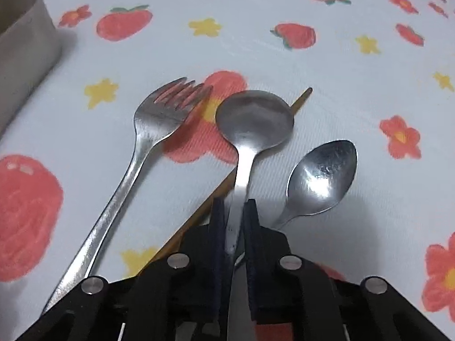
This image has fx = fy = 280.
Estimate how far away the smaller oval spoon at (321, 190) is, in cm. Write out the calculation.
True size ≈ 2.8 cm
Edges: (290, 174), (341, 200)
Size in pixels = √((341 − 290)² + (200 − 174)²) = 57 px
Distance = focal length × true size ÷ size in pixels = 280 × 2.8 ÷ 57 = 13.8 cm
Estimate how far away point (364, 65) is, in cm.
19.1
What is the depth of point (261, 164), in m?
0.14
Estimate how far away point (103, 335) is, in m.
0.06
